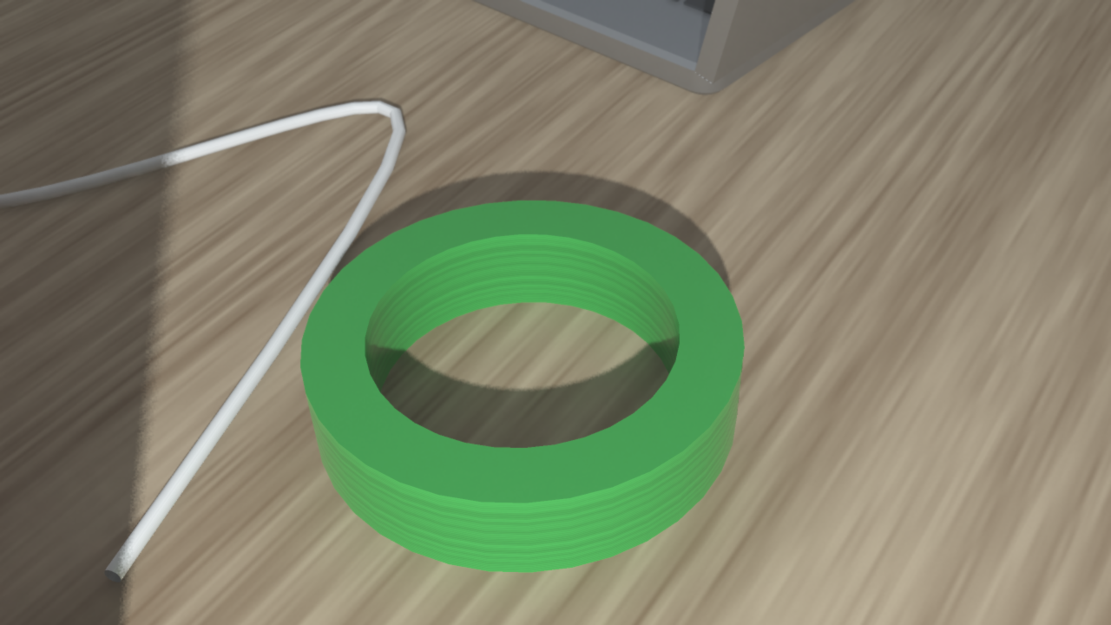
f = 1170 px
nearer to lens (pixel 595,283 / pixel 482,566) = pixel 482,566
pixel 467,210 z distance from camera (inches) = 13
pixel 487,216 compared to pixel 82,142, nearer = pixel 487,216
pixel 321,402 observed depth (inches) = 11
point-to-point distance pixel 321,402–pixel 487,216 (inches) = 3
